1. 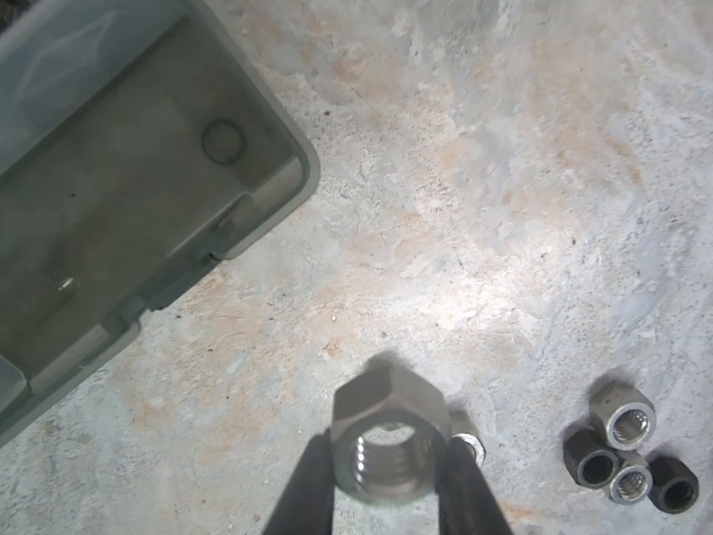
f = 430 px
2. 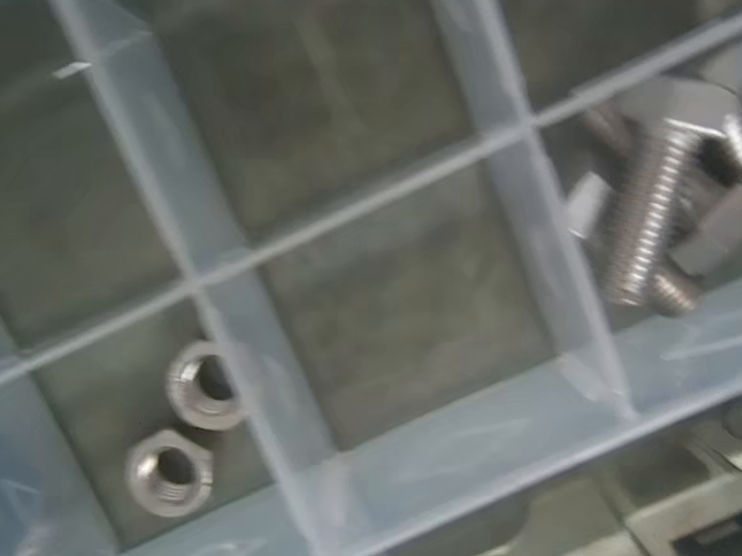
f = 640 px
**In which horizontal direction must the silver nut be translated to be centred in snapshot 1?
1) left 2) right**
1) left

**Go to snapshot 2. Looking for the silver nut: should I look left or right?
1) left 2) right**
1) left

